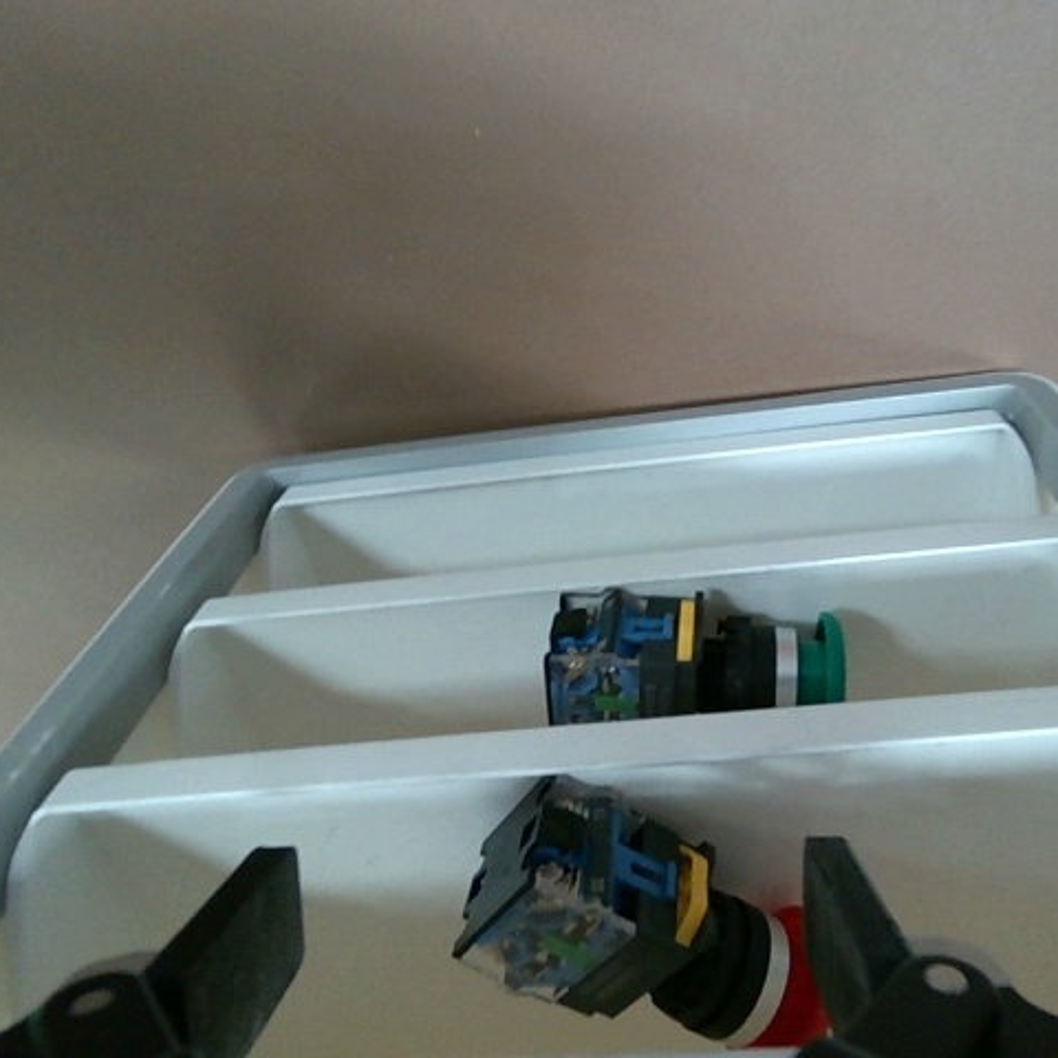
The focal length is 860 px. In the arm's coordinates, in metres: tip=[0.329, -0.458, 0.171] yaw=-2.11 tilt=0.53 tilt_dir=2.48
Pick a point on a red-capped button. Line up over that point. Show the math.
Red-capped button: pixel (629, 918)
Where the gripper would land: (557, 860)
Gap right in the picture ≈ 0.014 m
Gap up in the picture ≈ -0.007 m
Picture right, in the arm's axes = (cos(yaw), sin(yaw)) = (cos(-2.11), sin(-2.11)) = (-0.513, -0.858)
Picture up, in the arm's axes = (-sin(yaw), cos(yaw)) = (0.858, -0.513)
Move = gap right × picture right + gap up × picture up = 0.014 × (-0.513, -0.858) + (-0.007) × (0.858, -0.513) = (-0.013, -0.008) m
Target = tip + move = (0.329, -0.458) + (-0.013, -0.008) = (0.316, -0.466) m
Distance to move = √((-0.013)² + (-0.008)²) = 0.015 m
Lined up to begin with (within 0.02 m)? 0.015 < 0.02, so yes
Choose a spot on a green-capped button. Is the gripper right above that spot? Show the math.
Green-capped button: pixel (704, 657)
Where the gripper would land: (557, 860)
Gap right in the picture ≈ 0.029 m
Gap up in the picture ≈ -0.004 m
Picture right, in the arm's axes = (cos(yaw), sin(yaw)) = (cos(-2.11), sin(-2.11)) = (-0.513, -0.858)
Picture up, in the arm's axes = (-sin(yaw), cos(yaw)) = (0.858, -0.513)
Move = gap right × picture right + gap up × picture up = 0.029 × (-0.513, -0.858) + (-0.004) × (0.858, -0.513) = (-0.018, -0.023) m
Target = tip + move = (0.329, -0.458) + (-0.018, -0.023) = (0.311, -0.481) m
Distance to move = √((-0.018)² + (-0.023)²) = 0.029 m
Lined up (within 0.02 m)? 0.029 ≥ 0.02, so no
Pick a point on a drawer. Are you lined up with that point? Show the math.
Drawer: pixel (142, 871)
Where the gripper would land: (557, 860)
Gap right in the picture ≈ -0.098 m
Gap up in the picture ≈ -0.026 m
Picture right, in the arm's axes = (cos(yaw), sin(yaw)) = (cos(-2.11), sin(-2.11)) = (-0.513, -0.858)
Picture up, in the arm's axes = (-sin(yaw), cos(yaw)) = (0.858, -0.513)
Move = gap right × picture right + gap up × picture up = -0.098 × (-0.513, -0.858) + (-0.026) × (0.858, -0.513) = (0.028, 0.097) m
Target = tip + move = (0.329, -0.458) + (0.028, 0.097) = (0.357, -0.361) m
Distance to move = √(0.028² + 0.097²) = 0.101 m
Lined up (within 0.02 m)? 0.101 ≥ 0.02, so no
